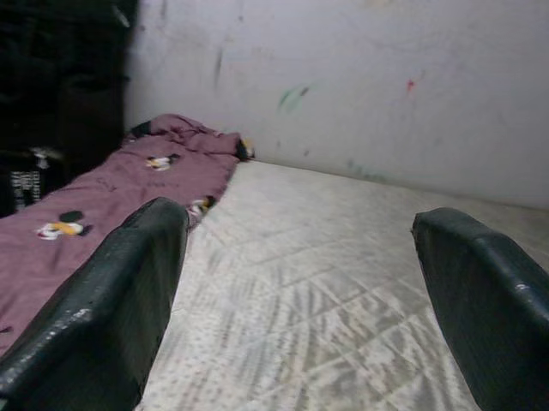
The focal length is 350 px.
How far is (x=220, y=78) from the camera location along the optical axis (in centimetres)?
138.1

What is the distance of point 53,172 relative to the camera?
1249mm

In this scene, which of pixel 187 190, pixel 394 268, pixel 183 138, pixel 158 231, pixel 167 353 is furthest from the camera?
pixel 183 138

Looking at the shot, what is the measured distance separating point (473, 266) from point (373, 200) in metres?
1.216

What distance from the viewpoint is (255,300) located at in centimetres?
70.1

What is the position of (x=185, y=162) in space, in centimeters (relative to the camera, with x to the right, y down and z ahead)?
(-31.2, -13.4, 122.9)

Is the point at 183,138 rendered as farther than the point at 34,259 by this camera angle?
Yes

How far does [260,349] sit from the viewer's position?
1.938 ft

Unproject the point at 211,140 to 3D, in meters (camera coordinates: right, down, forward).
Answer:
(-0.248, -0.233, 1.374)

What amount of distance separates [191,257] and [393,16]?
3.479 ft

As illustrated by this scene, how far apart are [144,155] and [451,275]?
1264 millimetres

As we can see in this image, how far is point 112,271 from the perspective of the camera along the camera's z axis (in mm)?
63

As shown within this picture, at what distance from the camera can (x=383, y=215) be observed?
1148 millimetres

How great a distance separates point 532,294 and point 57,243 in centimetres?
87.1

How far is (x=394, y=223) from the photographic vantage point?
1.112 metres

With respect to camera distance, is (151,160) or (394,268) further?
(151,160)

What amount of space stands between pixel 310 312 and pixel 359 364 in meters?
0.134

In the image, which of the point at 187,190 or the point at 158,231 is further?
the point at 187,190

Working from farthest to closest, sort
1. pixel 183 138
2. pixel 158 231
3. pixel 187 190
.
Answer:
pixel 183 138 → pixel 187 190 → pixel 158 231

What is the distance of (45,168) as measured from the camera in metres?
1.239

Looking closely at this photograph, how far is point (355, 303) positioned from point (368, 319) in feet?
0.157

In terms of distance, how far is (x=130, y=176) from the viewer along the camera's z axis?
107.5 cm

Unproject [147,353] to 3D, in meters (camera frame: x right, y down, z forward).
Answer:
(-0.028, 0.033, 0.076)
